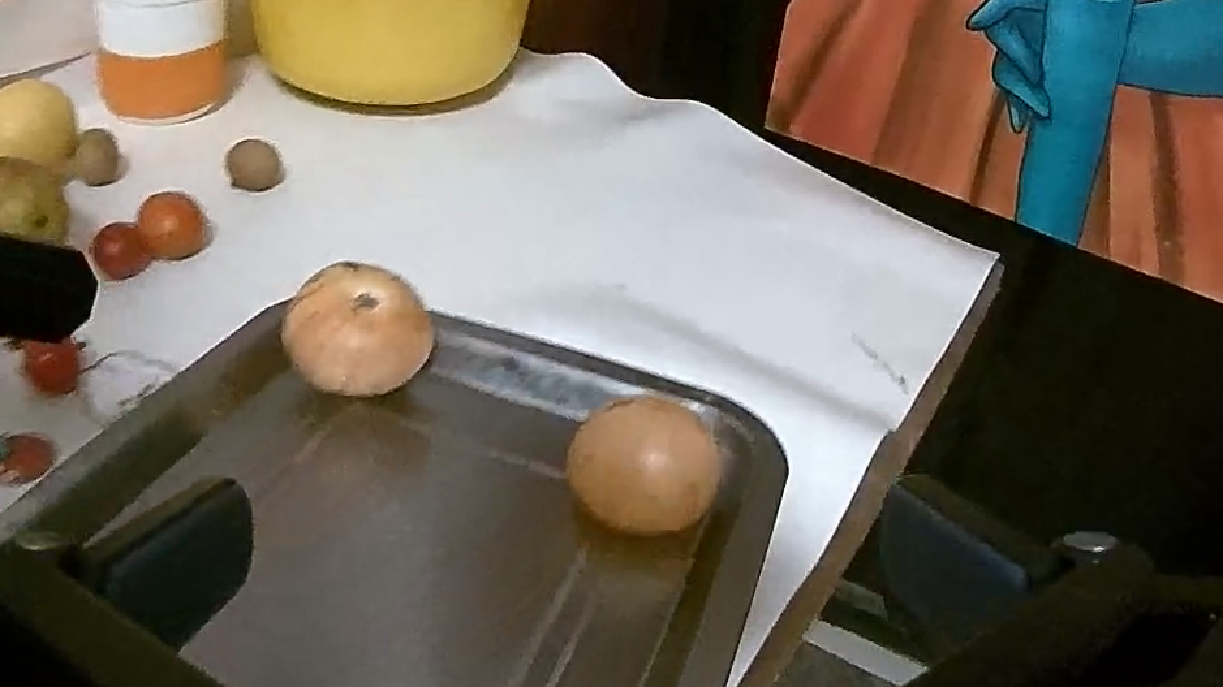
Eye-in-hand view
object width the round brown fruit located at <645, 459>:
4.8cm
Euclidean the round brown fruit located at <645, 459>–the metal tray located at <427, 595>:
7.7cm
